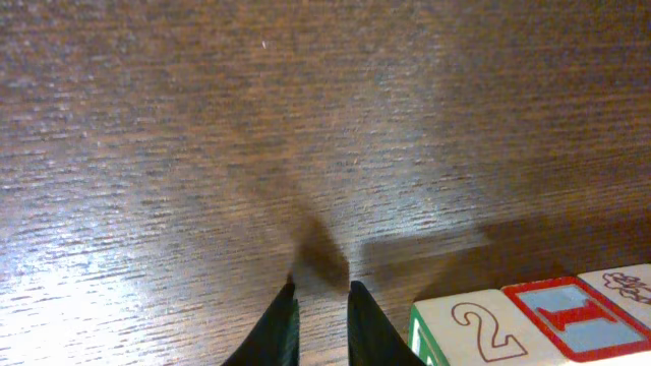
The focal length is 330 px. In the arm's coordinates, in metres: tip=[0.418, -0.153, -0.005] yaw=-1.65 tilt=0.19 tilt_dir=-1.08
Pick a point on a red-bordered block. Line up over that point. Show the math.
Red-bordered block: pixel (595, 333)
Going straight down, the gripper lands at: (321, 292)
Offset right in the image: about 0.075 m
Offset up in the image: about -0.005 m
Image right, in the arm's axes = (cos(yaw), sin(yaw)) = (cos(-1.65), sin(-1.65)) = (-0.079, -0.997)
Image up, in the arm's axes = (-sin(yaw), cos(yaw)) = (0.997, -0.079)
Move = offset right * image right + offset up * image up = 0.075 * (-0.079, -0.997) + (-0.005) * (0.997, -0.079) = (-0.011, -0.074) m
New position = tip + move = (0.418, -0.153) + (-0.011, -0.074) = (0.407, -0.227) m
Distance to move = sqrt((-0.011)^2 + (-0.074)^2) = 0.075 m
Lined up already (within 0.02 m)? 0.075 >= 0.02, so no
